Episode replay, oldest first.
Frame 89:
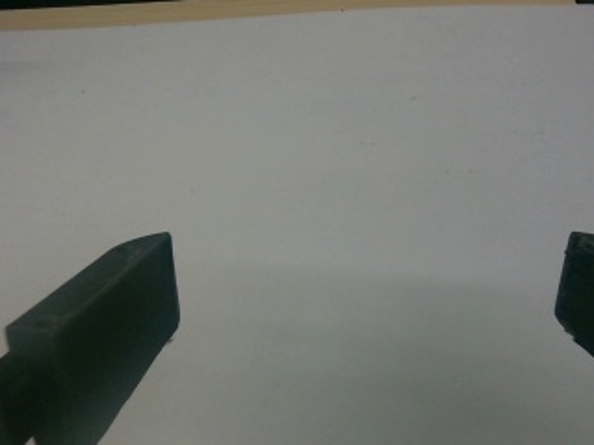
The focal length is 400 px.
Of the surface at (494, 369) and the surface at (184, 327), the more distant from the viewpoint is the surface at (184, 327).
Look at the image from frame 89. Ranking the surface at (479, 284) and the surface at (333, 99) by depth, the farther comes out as the surface at (333, 99).
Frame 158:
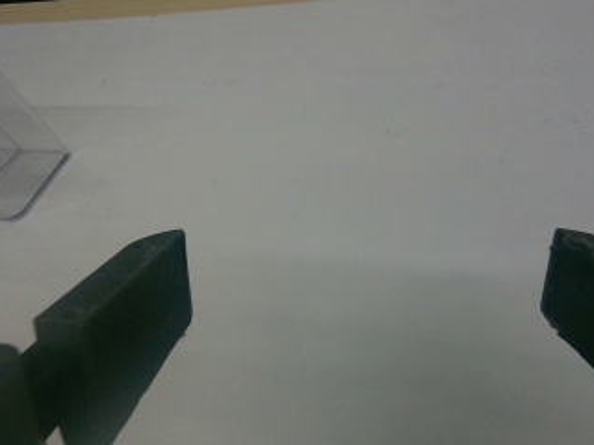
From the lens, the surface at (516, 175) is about 190 millimetres away.
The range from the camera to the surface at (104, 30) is 397 millimetres.
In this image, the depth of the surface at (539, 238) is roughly 167 millimetres.
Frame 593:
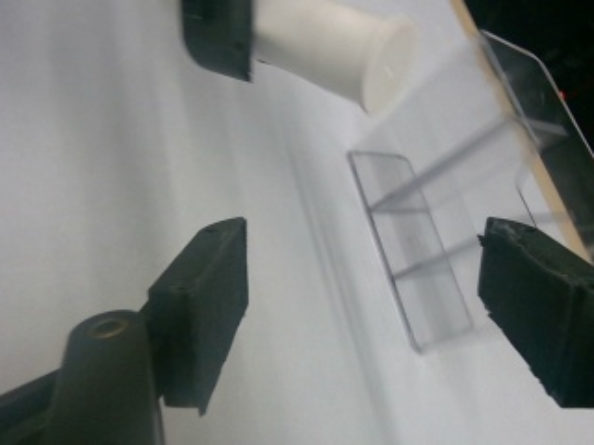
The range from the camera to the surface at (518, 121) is 152 millimetres.
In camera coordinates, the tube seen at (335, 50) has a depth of 108 millimetres.
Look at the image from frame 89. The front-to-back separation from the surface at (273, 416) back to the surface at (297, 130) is 100 millimetres.
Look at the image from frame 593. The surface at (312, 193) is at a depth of 218 millimetres.
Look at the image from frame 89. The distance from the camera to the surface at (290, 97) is 275 millimetres.
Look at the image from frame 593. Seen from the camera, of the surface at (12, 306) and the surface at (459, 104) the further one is the surface at (459, 104).
